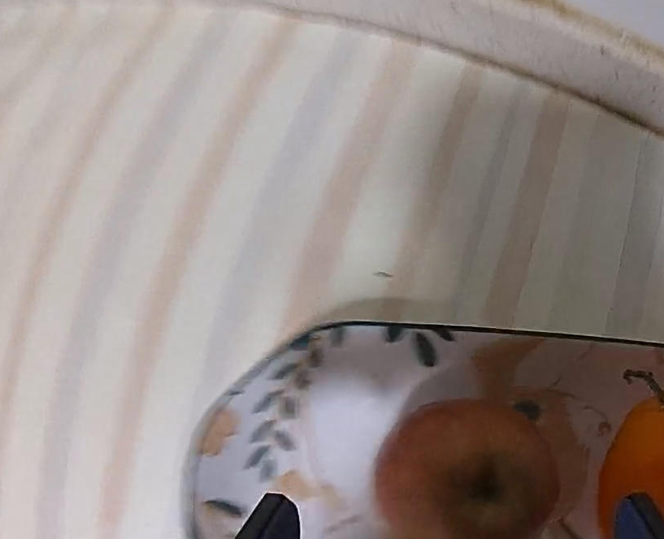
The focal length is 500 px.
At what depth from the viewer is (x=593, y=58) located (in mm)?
201

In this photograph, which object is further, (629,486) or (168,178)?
(168,178)

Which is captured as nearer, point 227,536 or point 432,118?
point 227,536

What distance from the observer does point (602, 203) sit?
0.707ft

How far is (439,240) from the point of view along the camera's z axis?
0.22m

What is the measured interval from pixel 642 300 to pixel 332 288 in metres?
0.15

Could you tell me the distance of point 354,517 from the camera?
0.602 feet

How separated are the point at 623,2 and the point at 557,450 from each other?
20.4cm

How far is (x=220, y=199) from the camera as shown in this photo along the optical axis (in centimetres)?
22.7

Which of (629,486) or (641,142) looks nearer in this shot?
(629,486)

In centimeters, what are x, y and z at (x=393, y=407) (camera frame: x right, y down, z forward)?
(2.4, 5.4, 19.0)

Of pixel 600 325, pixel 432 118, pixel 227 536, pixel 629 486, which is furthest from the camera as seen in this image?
pixel 432 118

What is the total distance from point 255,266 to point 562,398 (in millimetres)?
144

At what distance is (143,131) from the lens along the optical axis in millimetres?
239

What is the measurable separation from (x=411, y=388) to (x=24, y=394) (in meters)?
0.19

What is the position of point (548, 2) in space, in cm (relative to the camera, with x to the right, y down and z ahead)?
(9.0, -13.0, 19.4)

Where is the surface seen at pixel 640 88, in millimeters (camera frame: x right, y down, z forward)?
(144, -98, 203)

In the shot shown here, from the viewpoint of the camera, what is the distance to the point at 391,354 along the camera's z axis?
0.601ft

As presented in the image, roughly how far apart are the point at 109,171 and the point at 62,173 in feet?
0.10

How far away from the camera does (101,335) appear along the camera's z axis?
217 mm

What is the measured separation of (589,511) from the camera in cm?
17.6

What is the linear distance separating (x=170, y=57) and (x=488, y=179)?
0.18 meters

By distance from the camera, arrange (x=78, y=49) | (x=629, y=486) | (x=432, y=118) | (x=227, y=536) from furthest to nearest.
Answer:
(x=78, y=49)
(x=432, y=118)
(x=227, y=536)
(x=629, y=486)
